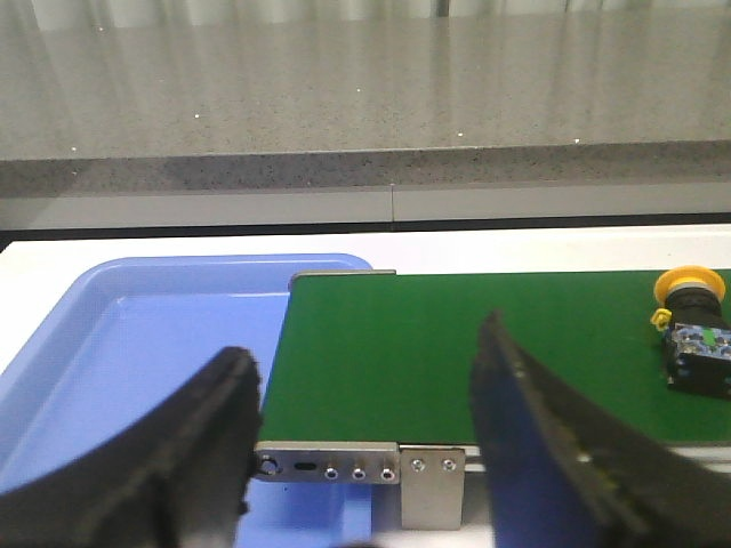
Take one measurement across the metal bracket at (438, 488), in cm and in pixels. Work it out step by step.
Real span ≈ 3.3 cm
Endpoints: (401, 488), (463, 488)
Span in the image = 463 - 401 = 62 px
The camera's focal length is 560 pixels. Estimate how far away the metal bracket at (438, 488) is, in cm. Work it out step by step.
Distance from the camera = focal length · real span / span in the image = 560 · 3.3 / 62 = 29.8 cm
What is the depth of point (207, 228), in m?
0.610
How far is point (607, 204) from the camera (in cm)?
58.1
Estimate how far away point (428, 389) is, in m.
0.323
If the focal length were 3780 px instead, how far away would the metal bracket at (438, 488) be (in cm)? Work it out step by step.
Distance from the camera = focal length · real span / span in the image = 3780 · 3.3 / 62 = 201.2 cm
